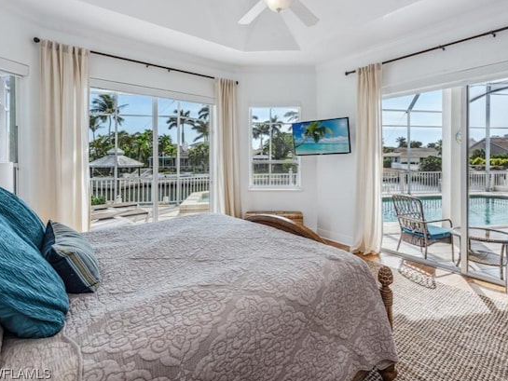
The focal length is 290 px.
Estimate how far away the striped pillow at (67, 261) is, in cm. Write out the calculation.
Edge pixels: (49, 221), (94, 291)
Physical size: about 35.8 cm
Apparent size = sqrt((94 - 49)^2 + (291 - 221)^2) = 83 px
Distance from the camera = focal length * physical size / apparent size = 290 * 35.8 / 83 = 125.1 cm
